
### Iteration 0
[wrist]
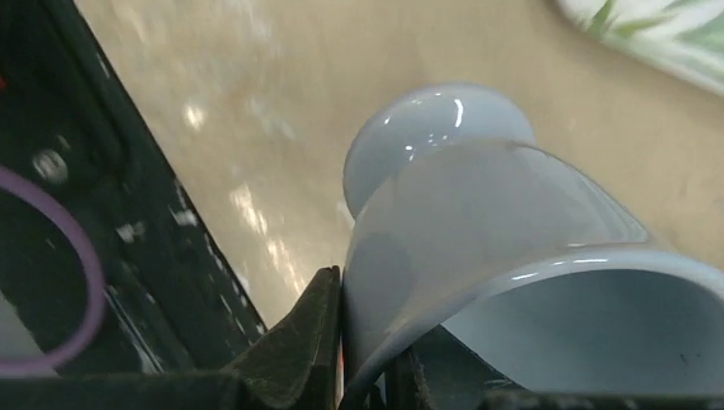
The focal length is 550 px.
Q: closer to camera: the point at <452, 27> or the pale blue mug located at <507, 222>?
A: The pale blue mug located at <507, 222>
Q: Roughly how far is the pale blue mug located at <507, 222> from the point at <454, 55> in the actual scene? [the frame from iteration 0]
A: 0.182 m

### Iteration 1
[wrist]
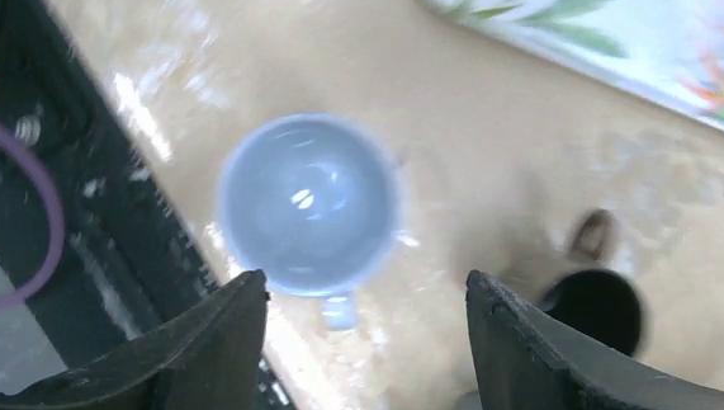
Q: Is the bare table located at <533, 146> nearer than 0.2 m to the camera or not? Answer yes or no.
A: No
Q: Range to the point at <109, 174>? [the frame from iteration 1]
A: 0.341 m
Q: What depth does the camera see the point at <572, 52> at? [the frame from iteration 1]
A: 0.342 m
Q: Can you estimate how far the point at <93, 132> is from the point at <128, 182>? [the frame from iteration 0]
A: 0.028 m
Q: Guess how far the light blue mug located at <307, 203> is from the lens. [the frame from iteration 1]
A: 0.321 m
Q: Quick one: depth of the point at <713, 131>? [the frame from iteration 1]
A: 0.357 m
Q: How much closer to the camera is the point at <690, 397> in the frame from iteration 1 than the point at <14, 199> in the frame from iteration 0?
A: 0.209 m
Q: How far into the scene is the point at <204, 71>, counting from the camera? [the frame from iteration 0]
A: 0.269 m
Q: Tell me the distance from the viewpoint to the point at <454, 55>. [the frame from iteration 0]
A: 0.266 m
